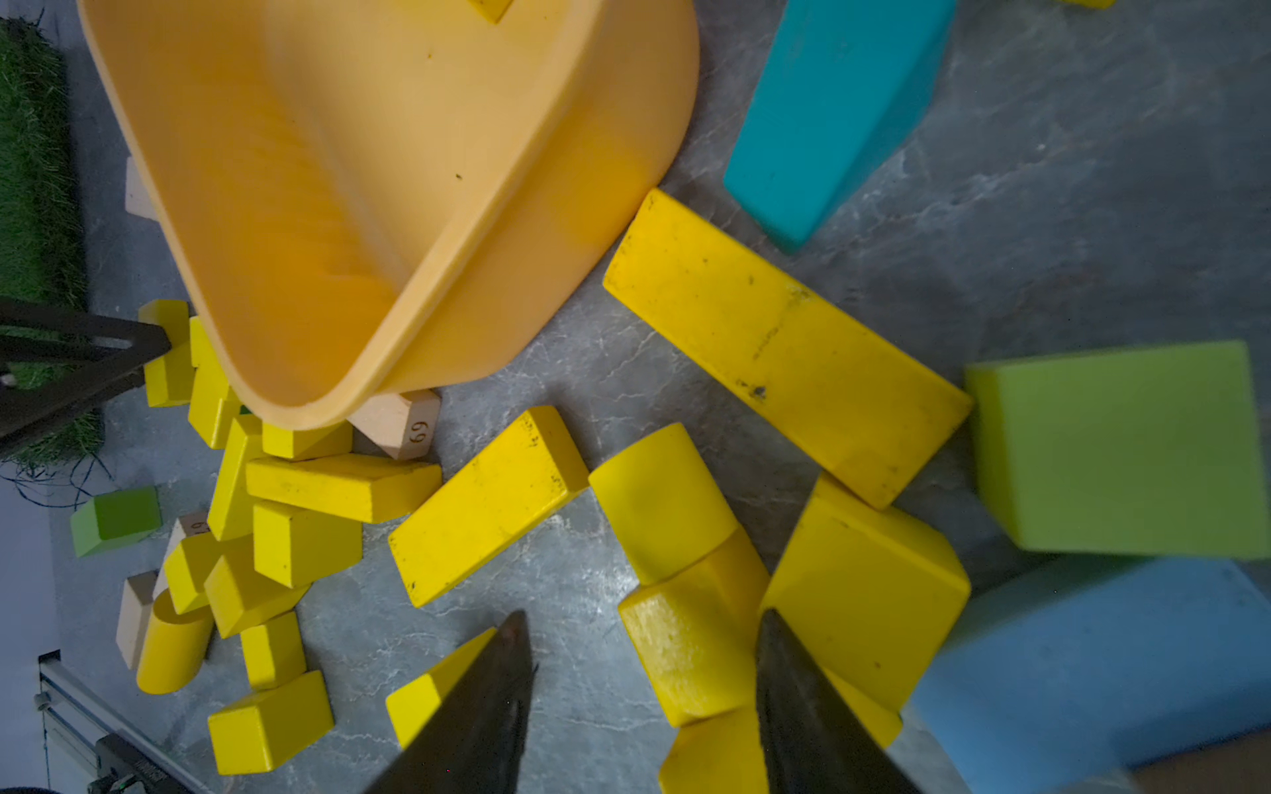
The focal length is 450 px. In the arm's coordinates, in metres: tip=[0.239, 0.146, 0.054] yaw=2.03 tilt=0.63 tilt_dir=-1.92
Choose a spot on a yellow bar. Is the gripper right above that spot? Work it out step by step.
Yellow bar: pixel (688, 652)
Spot straight below the gripper: (666, 611)
Error right in the image ≈ 0.006 m
Error up in the image ≈ -0.008 m
Image right, in the arm's axes = (cos(yaw), sin(yaw)) = (cos(2.03), sin(2.03)) = (-0.443, 0.896)
Image up, in the arm's axes = (-sin(yaw), cos(yaw)) = (-0.896, -0.443)
Move = error right × image right + error up × image up = 0.006 × (-0.443, 0.896) + (-0.008) × (-0.896, -0.443) = (0.005, 0.009) m
New position = tip + move = (0.239, 0.146) + (0.005, 0.009) = (0.244, 0.155) m
Length of the move = √(0.005² + 0.009²) = 0.010 m
Lined up (within 0.02 m)? 0.010 < 0.02, so yes
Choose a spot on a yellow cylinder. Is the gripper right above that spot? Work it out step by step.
Yellow cylinder: pixel (660, 501)
Spot straight below the gripper: (666, 611)
Error right in the image ≈ -0.003 m
Error up in the image ≈ 0.024 m
Image right, in the arm's axes = (cos(yaw), sin(yaw)) = (cos(2.03), sin(2.03)) = (-0.443, 0.896)
Image up, in the arm's axes = (-sin(yaw), cos(yaw)) = (-0.896, -0.443)
Move = error right × image right + error up × image up = -0.003 × (-0.443, 0.896) + 0.024 × (-0.896, -0.443) = (-0.020, -0.013) m
New position = tip + move = (0.239, 0.146) + (-0.020, -0.013) = (0.219, 0.133) m
Length of the move = √((-0.020)² + (-0.013)²) = 0.024 m
Lined up (within 0.02 m)? 0.024 ≥ 0.02, so no
